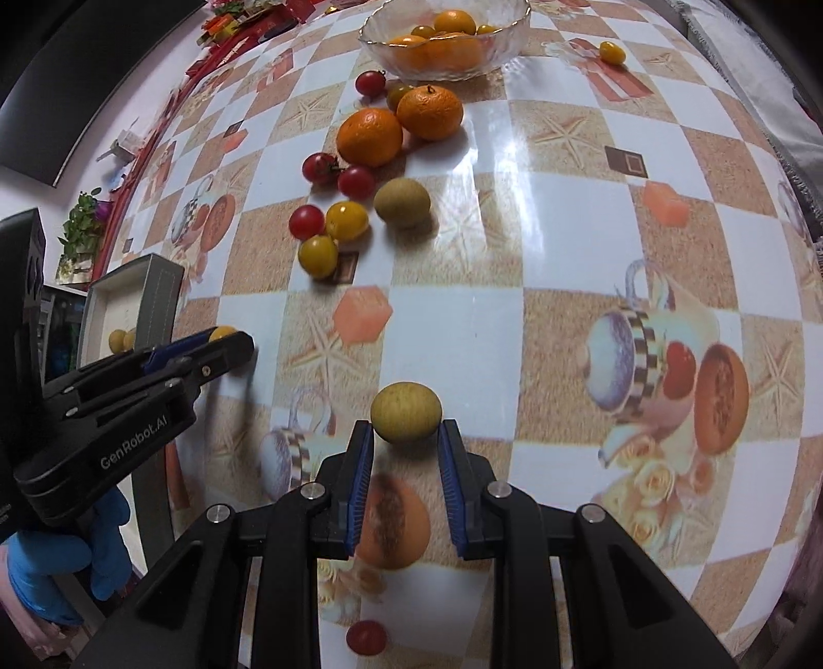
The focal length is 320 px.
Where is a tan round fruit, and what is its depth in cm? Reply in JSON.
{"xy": [405, 410], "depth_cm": 11.2}
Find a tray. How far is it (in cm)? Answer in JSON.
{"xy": [160, 288], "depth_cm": 19.2}
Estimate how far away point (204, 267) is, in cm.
20.4
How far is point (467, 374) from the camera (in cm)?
13.4
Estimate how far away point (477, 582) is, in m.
0.118
